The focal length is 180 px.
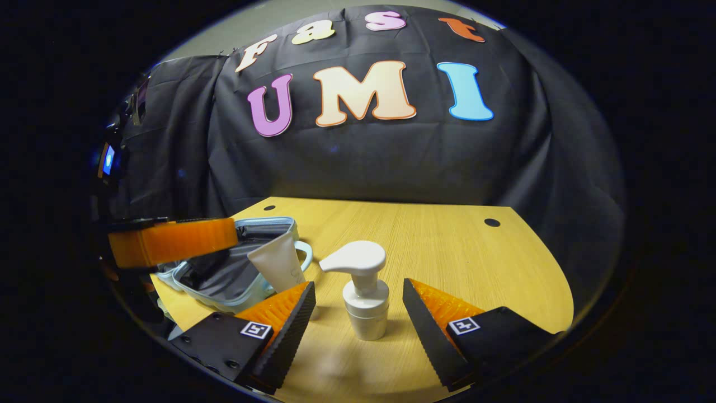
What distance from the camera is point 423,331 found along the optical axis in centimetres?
8.3

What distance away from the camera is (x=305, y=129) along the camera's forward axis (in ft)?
2.104

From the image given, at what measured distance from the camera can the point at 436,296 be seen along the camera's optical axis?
0.106 metres

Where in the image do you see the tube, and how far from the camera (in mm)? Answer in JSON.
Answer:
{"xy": [279, 260], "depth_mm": 191}

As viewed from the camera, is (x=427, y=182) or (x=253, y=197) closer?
(x=427, y=182)

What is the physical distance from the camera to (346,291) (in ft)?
0.528

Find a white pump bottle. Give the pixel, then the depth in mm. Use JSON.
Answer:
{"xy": [363, 297], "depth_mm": 150}

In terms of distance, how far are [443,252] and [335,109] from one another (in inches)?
25.34

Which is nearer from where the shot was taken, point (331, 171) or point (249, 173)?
point (331, 171)

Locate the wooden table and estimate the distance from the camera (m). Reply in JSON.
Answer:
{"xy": [458, 252], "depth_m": 0.370}

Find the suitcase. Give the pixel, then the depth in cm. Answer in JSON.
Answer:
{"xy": [267, 221], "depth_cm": 45.7}

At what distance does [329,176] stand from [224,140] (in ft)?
2.454

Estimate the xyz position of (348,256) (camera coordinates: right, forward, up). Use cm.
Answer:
(-0.7, 13.5, -4.3)

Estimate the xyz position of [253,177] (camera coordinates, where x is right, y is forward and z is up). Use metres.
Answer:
(-0.562, 0.836, 0.186)

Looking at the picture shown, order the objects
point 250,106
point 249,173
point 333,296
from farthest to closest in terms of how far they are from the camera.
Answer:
point 249,173 > point 250,106 > point 333,296

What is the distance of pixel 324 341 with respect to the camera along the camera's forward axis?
196mm

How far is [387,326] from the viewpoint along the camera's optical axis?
22.0cm

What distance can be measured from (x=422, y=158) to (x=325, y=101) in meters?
0.444

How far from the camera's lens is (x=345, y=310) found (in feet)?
0.850

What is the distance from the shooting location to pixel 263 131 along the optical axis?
26.72 inches

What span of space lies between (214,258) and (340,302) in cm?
34.9
